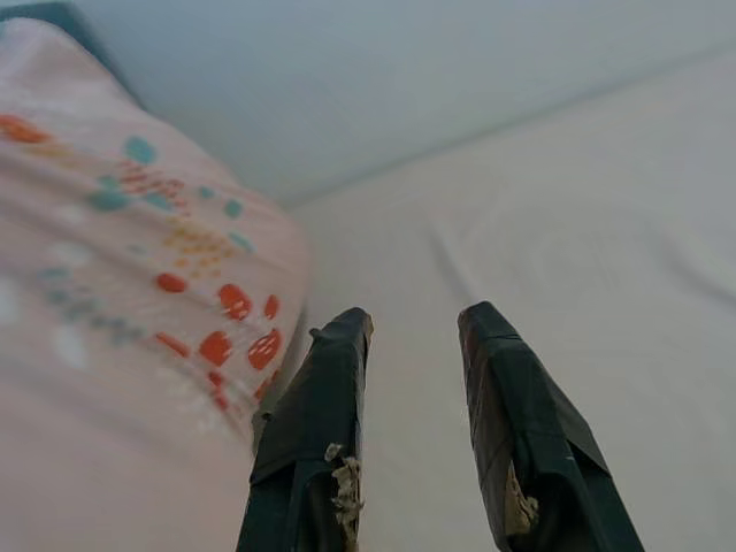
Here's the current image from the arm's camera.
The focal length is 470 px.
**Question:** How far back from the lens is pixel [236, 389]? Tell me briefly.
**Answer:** Measured from the camera, pixel [236, 389] is 35.2cm away.

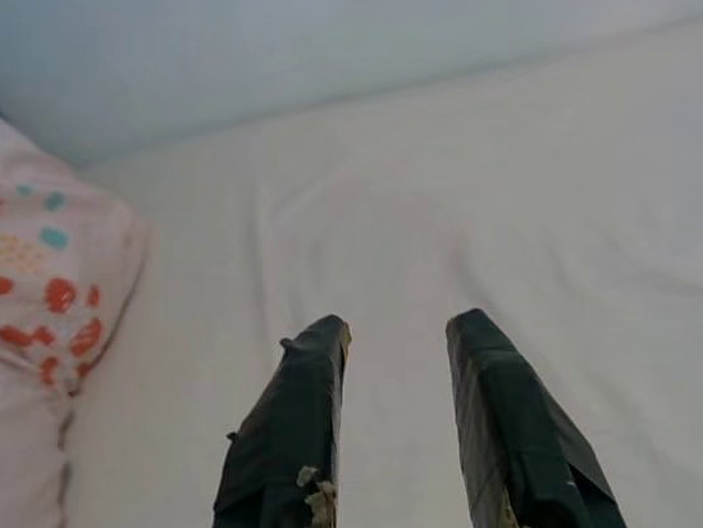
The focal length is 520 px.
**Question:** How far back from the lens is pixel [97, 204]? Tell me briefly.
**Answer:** Measured from the camera, pixel [97, 204] is 56.8cm away.

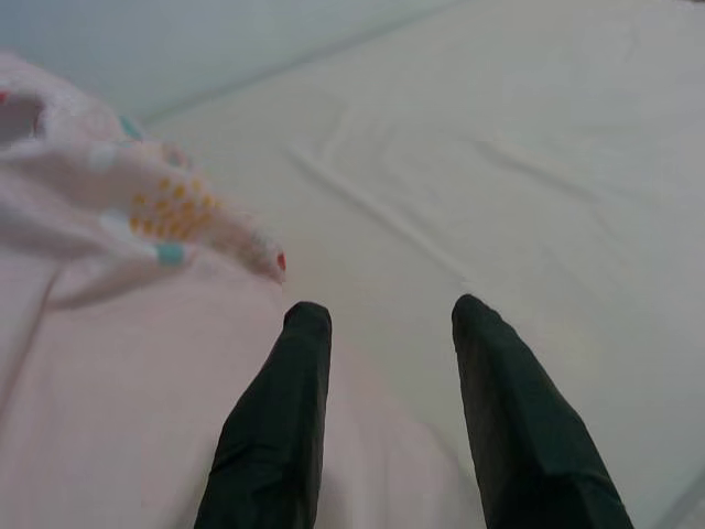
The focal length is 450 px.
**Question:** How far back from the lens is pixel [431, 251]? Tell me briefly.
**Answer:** Measured from the camera, pixel [431, 251] is 52.1cm away.

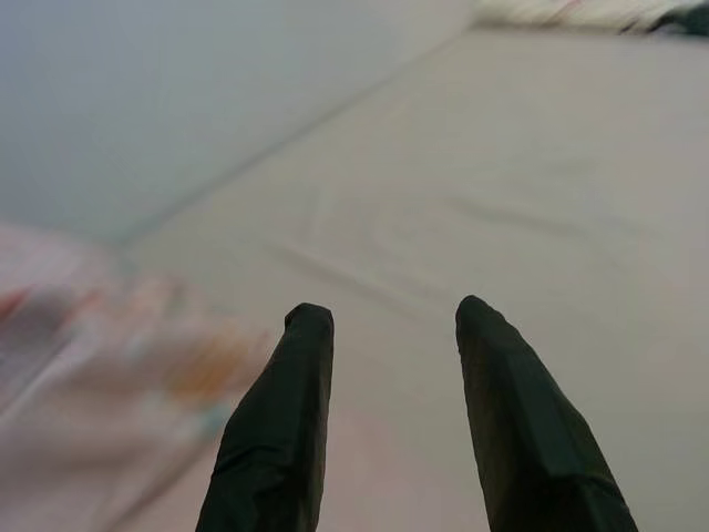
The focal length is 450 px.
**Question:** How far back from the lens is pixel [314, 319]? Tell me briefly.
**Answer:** Measured from the camera, pixel [314, 319] is 9.4cm away.

